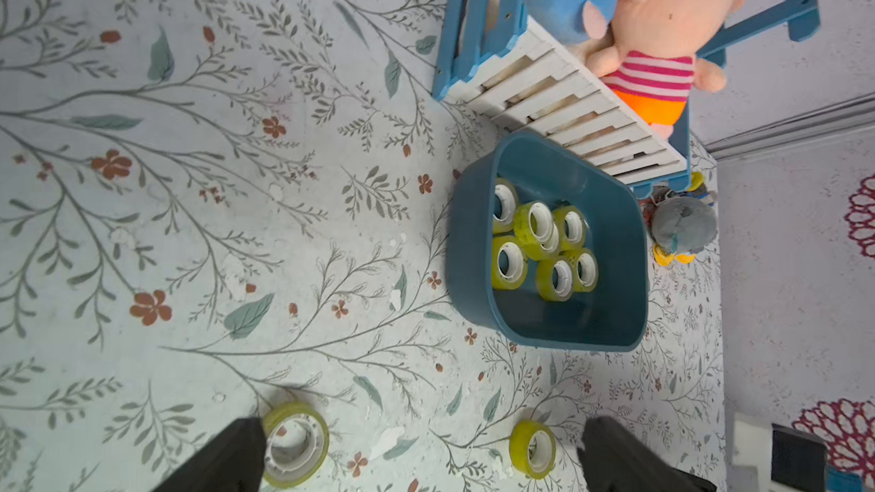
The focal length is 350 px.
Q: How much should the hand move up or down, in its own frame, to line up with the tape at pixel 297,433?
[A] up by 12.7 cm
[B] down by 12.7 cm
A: [B] down by 12.7 cm
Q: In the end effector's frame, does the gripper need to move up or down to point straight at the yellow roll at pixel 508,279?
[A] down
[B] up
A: [A] down
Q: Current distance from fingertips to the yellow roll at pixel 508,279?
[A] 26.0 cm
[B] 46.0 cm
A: [A] 26.0 cm
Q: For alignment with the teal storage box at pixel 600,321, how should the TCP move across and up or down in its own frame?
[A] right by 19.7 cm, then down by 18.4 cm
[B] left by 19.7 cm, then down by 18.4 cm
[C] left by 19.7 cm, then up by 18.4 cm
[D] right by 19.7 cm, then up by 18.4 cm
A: [A] right by 19.7 cm, then down by 18.4 cm
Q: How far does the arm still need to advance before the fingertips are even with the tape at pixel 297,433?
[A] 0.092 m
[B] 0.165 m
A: [A] 0.092 m
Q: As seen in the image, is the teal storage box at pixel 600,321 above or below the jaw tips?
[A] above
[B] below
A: [A] above
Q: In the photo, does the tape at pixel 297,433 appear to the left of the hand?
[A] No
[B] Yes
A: [B] Yes
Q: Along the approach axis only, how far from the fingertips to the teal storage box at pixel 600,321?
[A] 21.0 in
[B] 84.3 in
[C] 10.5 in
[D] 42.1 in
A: [C] 10.5 in
